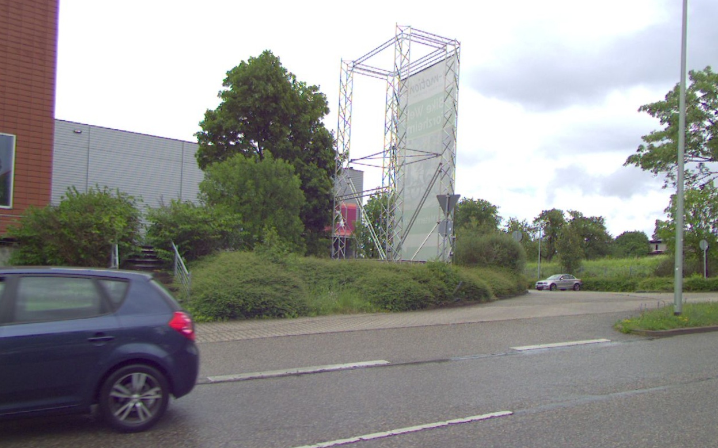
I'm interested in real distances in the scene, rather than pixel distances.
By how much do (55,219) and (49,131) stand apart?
5.96 m

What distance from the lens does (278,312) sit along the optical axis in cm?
1416

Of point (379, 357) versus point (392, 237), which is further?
point (392, 237)

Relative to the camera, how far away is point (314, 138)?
91.1 ft

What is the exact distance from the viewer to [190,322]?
17.5 ft

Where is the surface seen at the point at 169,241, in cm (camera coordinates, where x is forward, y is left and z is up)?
(1746, 595, -54)

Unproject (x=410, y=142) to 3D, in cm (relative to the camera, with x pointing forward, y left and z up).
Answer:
(2567, -225, 349)

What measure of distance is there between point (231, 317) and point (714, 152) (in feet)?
62.3

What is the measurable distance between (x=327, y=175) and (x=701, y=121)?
15.6m

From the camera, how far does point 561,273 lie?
50759mm

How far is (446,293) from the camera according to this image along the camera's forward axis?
1770cm

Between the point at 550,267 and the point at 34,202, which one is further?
the point at 550,267

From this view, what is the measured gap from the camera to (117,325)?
4.99 metres

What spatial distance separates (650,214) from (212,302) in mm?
42007

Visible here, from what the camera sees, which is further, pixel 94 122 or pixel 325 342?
pixel 94 122

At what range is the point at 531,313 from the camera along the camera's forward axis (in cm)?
1532

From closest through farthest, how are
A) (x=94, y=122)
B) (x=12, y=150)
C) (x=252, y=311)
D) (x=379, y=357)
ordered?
(x=252, y=311)
(x=379, y=357)
(x=12, y=150)
(x=94, y=122)

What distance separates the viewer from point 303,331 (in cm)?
1131

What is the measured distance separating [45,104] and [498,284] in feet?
60.5

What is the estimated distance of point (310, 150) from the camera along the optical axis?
27.9 metres

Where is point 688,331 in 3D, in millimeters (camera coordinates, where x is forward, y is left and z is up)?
(13262, -7515, -2372)

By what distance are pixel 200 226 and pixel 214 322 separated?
1290 cm

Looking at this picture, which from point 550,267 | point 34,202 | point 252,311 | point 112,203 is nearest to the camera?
point 252,311
